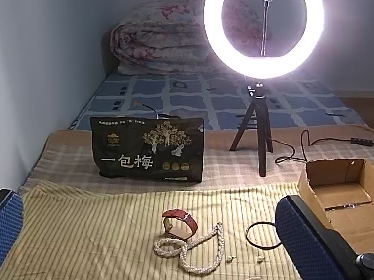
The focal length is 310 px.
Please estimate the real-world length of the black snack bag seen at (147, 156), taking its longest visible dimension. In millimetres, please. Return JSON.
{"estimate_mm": 243}

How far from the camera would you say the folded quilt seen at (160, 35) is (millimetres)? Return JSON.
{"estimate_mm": 1372}

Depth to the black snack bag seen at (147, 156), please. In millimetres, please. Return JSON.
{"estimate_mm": 642}

